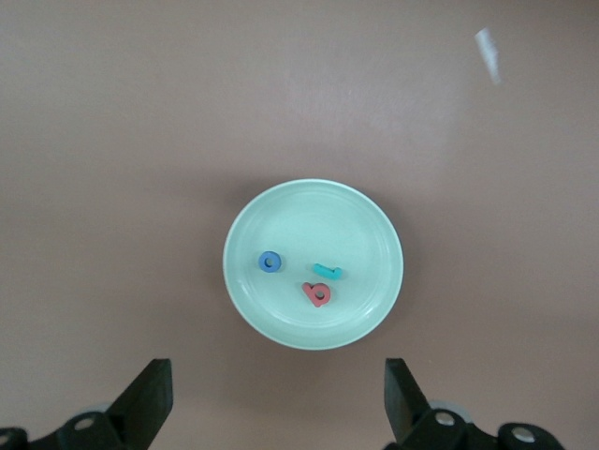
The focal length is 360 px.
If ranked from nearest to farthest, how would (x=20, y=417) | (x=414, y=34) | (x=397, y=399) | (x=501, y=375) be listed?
1. (x=397, y=399)
2. (x=414, y=34)
3. (x=501, y=375)
4. (x=20, y=417)

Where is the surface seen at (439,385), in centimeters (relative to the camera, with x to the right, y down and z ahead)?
(17.2, 19.6, 45.2)

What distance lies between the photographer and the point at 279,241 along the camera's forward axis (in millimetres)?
418

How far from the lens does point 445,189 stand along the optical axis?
0.396 meters

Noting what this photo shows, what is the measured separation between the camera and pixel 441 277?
1.376 feet

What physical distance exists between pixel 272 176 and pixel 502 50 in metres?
0.267

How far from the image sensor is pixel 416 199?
40.1cm

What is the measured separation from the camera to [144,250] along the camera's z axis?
0.438m

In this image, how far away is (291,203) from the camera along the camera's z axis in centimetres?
40.6

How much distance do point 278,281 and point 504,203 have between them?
0.267 meters

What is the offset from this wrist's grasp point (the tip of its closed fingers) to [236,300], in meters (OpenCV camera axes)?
(-0.065, 0.019, 0.251)

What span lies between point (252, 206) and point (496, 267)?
0.285 metres

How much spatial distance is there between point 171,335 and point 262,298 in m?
0.134

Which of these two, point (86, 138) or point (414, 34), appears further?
point (86, 138)

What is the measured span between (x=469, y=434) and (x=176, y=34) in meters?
0.422

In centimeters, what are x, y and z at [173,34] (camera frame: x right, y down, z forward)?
(-13.6, -20.5, 37.9)

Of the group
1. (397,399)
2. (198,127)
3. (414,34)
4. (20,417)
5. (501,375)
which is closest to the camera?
(397,399)

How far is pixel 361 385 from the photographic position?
45.9 centimetres

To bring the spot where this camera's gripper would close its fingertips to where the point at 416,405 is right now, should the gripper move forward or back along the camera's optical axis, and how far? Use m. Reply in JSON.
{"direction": "back", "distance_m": 0.050}

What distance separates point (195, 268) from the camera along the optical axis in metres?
0.439

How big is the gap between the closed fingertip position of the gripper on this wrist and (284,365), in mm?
316

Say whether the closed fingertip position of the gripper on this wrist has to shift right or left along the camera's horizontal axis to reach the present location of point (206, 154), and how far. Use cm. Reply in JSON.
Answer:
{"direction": "left", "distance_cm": 9.7}

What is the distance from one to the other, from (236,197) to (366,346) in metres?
0.240

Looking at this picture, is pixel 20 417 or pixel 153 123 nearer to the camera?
pixel 153 123

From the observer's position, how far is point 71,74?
1.299 ft

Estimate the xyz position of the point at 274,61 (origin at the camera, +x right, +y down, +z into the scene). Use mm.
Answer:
(-29, -175, 378)
